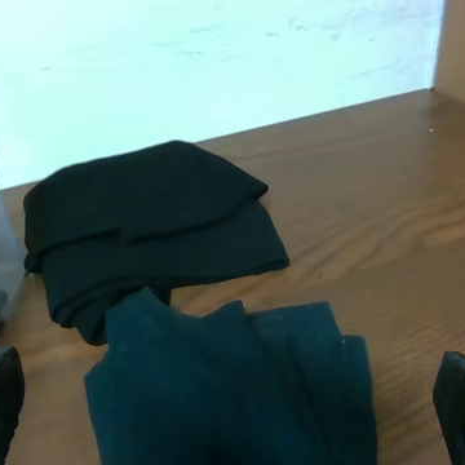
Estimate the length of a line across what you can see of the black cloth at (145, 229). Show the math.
Physical size ≈ 23.6 cm
Edge pixels: (41, 273), (261, 181)
Apparent size = √((261 - 41)² + (273 - 181)²) = 238 px
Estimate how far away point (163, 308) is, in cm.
30.4
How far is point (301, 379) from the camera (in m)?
0.245
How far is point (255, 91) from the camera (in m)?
0.580
